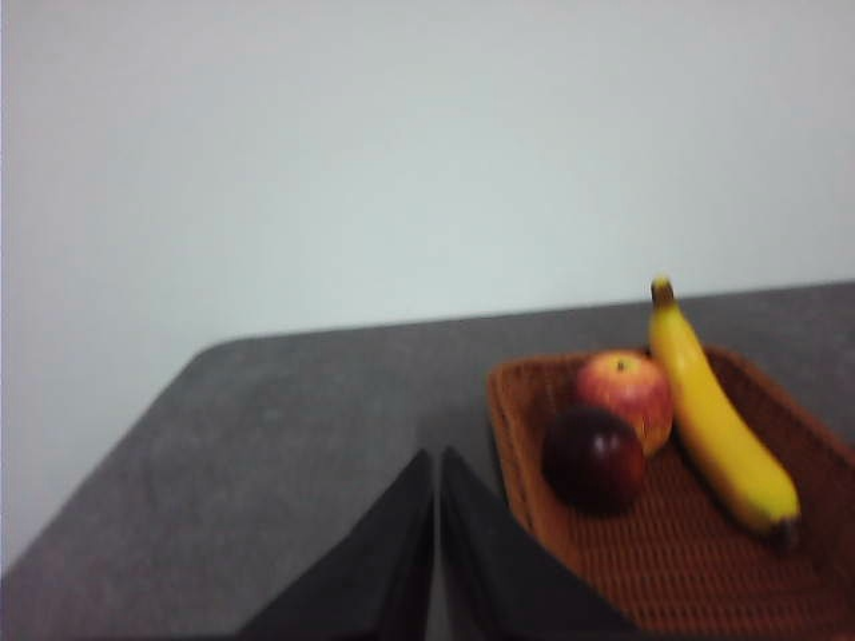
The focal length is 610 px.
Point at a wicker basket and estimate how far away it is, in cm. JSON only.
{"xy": [672, 561], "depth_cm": 34.5}
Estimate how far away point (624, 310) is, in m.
0.743
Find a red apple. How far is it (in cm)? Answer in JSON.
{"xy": [624, 383], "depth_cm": 41.0}
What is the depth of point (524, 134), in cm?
68.4
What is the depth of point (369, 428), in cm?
53.4
